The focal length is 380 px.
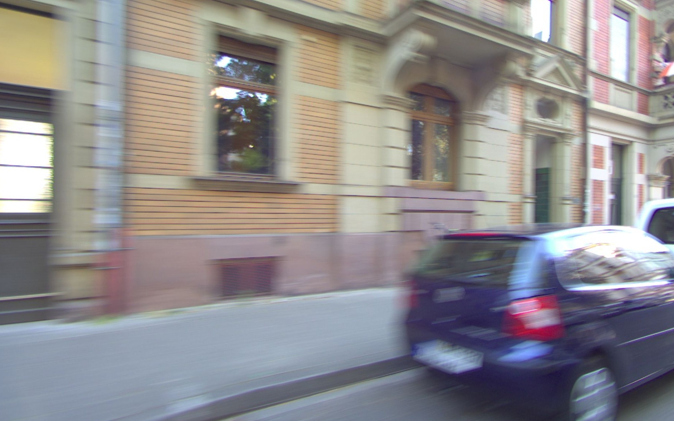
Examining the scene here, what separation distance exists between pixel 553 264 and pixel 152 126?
193 inches

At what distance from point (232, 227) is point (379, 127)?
302 centimetres

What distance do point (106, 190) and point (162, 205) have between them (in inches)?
26.4

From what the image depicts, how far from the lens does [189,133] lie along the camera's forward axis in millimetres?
5365

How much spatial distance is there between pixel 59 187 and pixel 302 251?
10.5ft

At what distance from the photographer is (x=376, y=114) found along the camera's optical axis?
674cm

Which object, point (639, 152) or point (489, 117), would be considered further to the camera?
point (639, 152)

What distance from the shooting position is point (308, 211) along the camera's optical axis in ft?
20.5

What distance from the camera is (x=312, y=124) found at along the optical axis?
20.4ft

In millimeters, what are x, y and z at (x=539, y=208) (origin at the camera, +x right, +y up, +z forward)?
(5439, 48, 9993)

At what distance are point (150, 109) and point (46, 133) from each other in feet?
3.93

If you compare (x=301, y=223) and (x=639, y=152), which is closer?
(x=301, y=223)

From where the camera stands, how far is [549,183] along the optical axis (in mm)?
9658

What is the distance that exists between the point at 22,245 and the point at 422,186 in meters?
6.15

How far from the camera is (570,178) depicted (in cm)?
981

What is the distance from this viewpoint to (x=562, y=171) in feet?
31.2

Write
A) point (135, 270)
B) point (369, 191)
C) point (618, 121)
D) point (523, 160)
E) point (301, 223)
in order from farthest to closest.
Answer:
point (618, 121) > point (523, 160) > point (369, 191) > point (301, 223) > point (135, 270)

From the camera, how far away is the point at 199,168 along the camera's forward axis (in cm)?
544

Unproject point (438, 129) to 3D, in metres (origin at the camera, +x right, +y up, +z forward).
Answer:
(2.29, 1.75, 8.45)

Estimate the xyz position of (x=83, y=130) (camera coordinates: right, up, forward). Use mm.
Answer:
(-3061, 933, 4750)

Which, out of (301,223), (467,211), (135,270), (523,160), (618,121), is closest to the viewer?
(135,270)

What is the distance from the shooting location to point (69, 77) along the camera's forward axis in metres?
4.71
